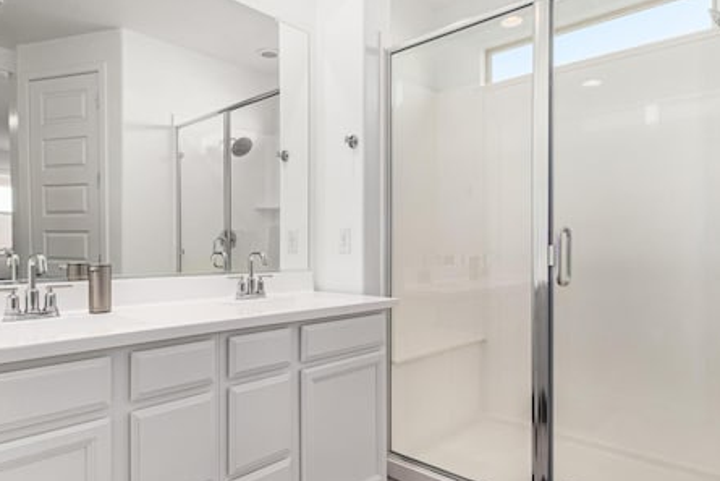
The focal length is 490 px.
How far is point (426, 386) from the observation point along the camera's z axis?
2.56 metres

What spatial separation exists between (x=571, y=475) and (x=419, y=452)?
65 centimetres

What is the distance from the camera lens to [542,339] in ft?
6.45

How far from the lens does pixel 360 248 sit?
2.29 metres

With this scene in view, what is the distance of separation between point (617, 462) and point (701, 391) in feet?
1.50

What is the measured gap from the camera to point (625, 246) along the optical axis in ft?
7.81

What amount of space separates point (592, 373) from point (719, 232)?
2.72ft

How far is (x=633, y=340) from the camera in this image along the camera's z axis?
2359 mm

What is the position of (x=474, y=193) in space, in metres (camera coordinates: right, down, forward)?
(0.56, -0.23, 2.46)

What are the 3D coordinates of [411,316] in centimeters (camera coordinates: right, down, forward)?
(26, 39, 251)

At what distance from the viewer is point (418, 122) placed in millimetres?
2540

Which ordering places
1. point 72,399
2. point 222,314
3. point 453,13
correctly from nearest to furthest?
point 72,399 → point 222,314 → point 453,13

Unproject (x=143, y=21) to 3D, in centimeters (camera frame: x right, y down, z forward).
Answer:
(-82, -82, 179)

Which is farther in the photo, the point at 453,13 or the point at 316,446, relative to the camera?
the point at 453,13

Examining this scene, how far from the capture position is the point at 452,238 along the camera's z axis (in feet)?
8.09

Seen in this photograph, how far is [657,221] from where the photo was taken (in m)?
2.31

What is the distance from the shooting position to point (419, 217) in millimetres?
2475

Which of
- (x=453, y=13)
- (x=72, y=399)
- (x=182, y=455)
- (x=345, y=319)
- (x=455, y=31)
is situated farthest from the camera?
(x=453, y=13)

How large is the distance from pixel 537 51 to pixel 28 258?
1.99 m

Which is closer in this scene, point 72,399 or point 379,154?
point 72,399

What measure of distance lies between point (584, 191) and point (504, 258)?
18.7 inches

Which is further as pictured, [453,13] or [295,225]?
[453,13]

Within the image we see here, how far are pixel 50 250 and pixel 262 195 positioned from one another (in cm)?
94
